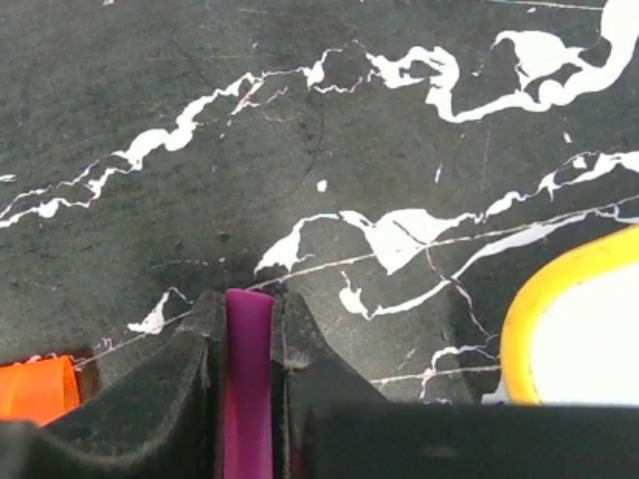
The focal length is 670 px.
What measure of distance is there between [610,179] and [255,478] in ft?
0.38

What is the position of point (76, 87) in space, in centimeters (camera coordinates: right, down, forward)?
(-5.8, -3.6, 15.6)

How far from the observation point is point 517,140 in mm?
173

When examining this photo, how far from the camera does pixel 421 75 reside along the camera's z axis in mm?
171

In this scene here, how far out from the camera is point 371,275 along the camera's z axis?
162mm

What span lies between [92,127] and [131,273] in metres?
0.04

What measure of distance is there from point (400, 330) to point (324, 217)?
3.2 centimetres

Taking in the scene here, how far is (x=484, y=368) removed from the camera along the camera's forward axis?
164 mm

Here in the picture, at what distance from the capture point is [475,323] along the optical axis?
16.5 centimetres

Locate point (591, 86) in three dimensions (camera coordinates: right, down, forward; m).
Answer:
(0.071, -0.040, 0.179)

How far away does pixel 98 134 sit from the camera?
0.511 feet

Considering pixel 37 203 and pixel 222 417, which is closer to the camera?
pixel 222 417

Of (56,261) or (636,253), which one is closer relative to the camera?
(636,253)

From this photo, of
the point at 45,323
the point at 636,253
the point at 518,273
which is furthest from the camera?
the point at 518,273

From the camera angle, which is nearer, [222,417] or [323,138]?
[222,417]

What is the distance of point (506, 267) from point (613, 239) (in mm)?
46

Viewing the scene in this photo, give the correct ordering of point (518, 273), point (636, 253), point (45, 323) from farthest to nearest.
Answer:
1. point (518, 273)
2. point (45, 323)
3. point (636, 253)

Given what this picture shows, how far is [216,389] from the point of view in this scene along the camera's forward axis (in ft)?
0.37

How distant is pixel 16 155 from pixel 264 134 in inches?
2.29

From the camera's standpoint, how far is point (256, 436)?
0.13 m

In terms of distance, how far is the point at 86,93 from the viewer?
0.16 m

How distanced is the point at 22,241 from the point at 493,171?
0.12 metres

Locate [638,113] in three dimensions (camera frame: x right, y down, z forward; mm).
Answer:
(84, -33, 180)
